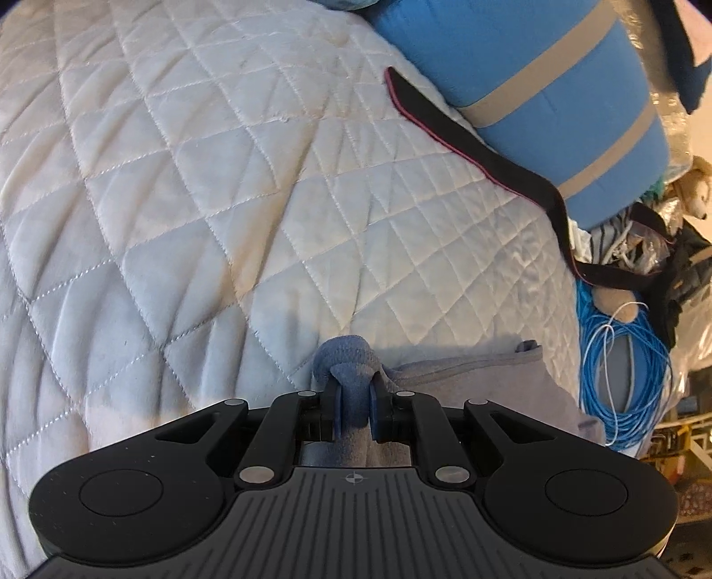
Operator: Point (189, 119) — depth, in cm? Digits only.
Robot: 14
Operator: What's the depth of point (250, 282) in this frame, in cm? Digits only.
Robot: 15
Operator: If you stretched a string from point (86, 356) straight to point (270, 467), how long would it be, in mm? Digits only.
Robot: 92
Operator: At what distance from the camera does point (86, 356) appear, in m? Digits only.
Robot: 0.10
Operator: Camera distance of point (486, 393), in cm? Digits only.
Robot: 23
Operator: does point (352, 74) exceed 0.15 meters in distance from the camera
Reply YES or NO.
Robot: YES
